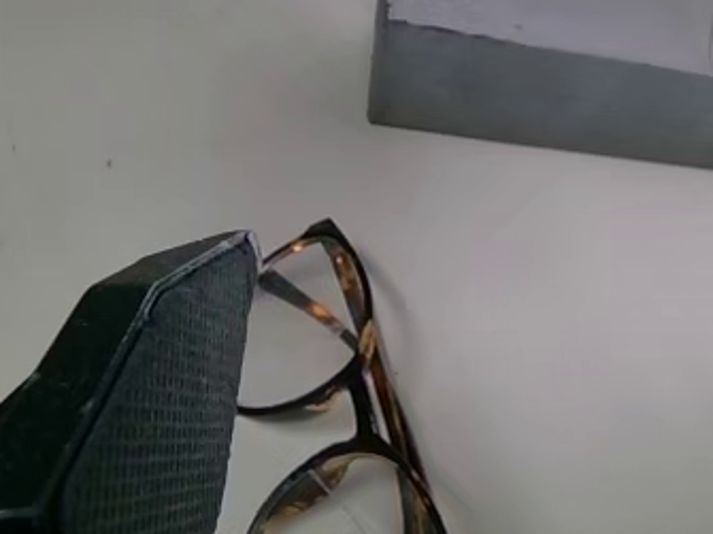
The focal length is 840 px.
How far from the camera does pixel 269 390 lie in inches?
8.71

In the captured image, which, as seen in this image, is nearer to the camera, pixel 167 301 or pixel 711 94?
pixel 167 301

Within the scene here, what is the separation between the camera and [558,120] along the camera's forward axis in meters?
0.30

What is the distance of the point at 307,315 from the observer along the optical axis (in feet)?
0.78

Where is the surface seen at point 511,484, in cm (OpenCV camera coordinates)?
(3.9, 5.3, 20.7)

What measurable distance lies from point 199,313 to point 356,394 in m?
0.14

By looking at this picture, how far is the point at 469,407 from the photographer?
0.22 meters

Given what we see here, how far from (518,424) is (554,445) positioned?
0.01m

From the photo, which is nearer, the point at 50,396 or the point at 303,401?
the point at 50,396

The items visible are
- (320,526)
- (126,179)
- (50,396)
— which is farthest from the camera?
(126,179)

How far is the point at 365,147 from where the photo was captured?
11.47 inches

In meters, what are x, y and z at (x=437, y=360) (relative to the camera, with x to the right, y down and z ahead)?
(0.023, 0.026, 0.231)

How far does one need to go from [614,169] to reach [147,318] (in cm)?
25.3

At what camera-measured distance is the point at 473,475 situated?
0.682 ft

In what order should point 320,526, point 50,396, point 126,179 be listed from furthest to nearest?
point 126,179, point 320,526, point 50,396

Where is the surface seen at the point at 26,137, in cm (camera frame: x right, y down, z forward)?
(-10.3, -4.1, 27.6)

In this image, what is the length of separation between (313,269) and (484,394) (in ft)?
0.20

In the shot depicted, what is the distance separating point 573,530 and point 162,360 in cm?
15.0

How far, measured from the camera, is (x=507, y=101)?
293mm

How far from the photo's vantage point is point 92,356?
0.07 metres

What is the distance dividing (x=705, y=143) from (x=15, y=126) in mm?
238

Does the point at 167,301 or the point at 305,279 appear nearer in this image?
the point at 167,301

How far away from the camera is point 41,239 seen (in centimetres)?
24.7
